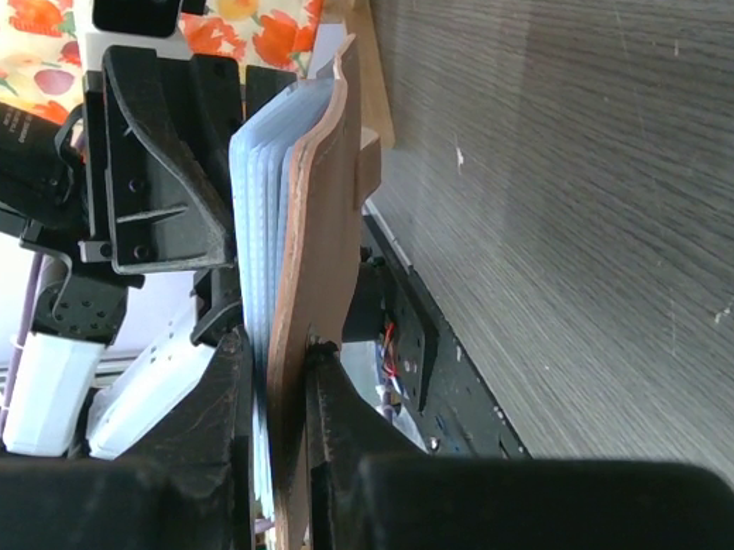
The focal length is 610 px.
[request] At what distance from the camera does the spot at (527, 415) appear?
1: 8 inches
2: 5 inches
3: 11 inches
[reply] 3: 11 inches
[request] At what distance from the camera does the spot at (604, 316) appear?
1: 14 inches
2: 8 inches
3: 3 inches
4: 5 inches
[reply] 2: 8 inches
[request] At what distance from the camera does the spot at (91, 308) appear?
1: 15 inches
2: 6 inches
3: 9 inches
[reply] 1: 15 inches
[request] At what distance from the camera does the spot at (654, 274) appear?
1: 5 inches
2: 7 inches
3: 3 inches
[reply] 2: 7 inches
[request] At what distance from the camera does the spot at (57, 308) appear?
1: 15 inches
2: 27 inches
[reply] 1: 15 inches
